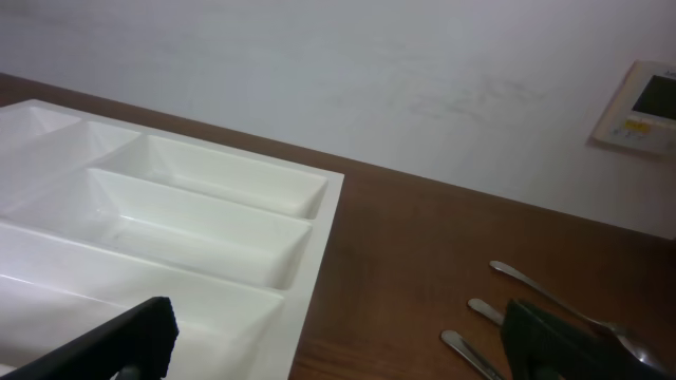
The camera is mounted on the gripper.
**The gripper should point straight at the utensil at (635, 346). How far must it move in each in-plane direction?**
Roughly 305 mm right and 220 mm down.

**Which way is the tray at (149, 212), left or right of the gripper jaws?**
Going by the photo, left.

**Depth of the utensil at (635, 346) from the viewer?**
Roughly 347 mm from the viewpoint.

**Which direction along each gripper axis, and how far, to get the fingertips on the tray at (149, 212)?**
Shift 199 mm left, 102 mm down and 246 mm forward.

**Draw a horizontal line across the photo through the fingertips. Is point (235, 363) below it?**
Yes.

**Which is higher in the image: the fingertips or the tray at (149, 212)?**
In the image, the tray at (149, 212) appears higher than the fingertips.

